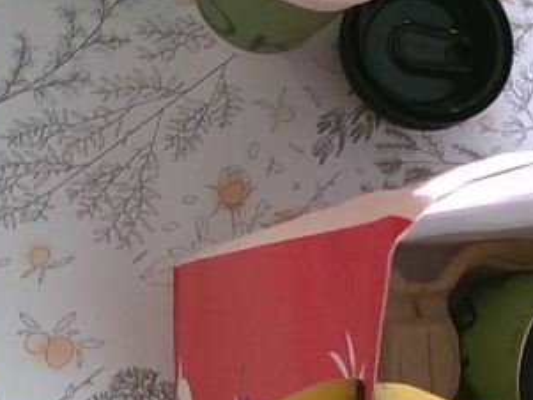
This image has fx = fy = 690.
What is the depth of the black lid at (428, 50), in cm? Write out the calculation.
Actual span ≈ 9.1 cm
Edges: (361, 100), (497, 0)
Apparent span = √((497 - 361)² + (100 - 0)²) = 169 px
Depth = focal length × actual span / apparent span = 690 × 9.1 / 169 = 37.2 cm
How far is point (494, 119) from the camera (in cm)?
39.7
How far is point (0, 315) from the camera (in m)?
0.29
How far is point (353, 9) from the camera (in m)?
0.34
